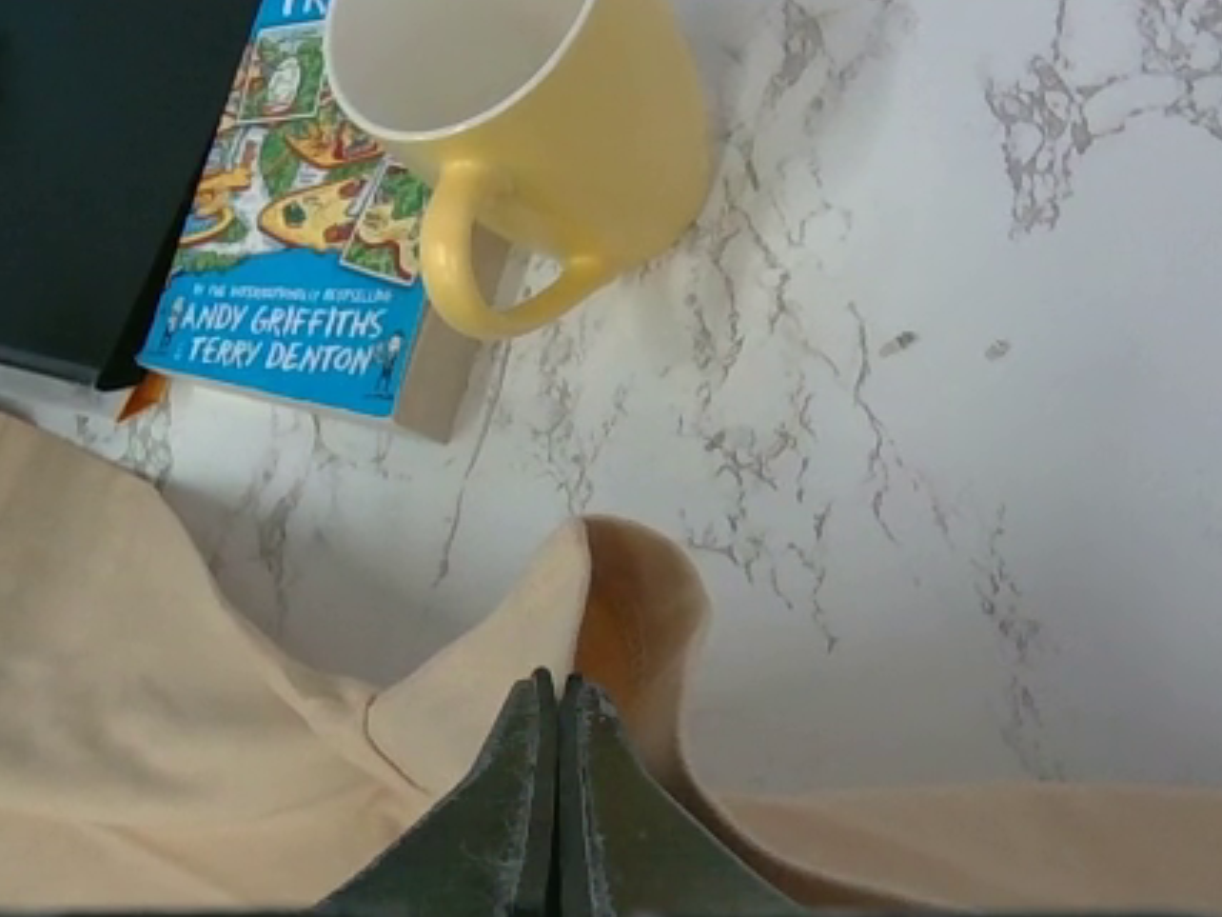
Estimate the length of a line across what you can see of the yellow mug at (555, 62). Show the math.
True size ≈ 8.0 cm
Edges: (383, 144), (670, 9)
Apparent size = √((670 − 383)² + (144 − 9)²) = 317 px
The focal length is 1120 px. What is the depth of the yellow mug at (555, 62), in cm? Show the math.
Depth = focal length × true size ÷ apparent size = 1120 × 8.0 ÷ 317 = 28.3 cm
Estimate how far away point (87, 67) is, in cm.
46.0
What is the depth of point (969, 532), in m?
0.290
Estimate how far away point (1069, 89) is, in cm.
30.0
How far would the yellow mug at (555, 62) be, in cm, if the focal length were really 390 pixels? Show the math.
Depth = focal length × true size ÷ apparent size = 390 × 8.0 ÷ 317 = 9.8 cm
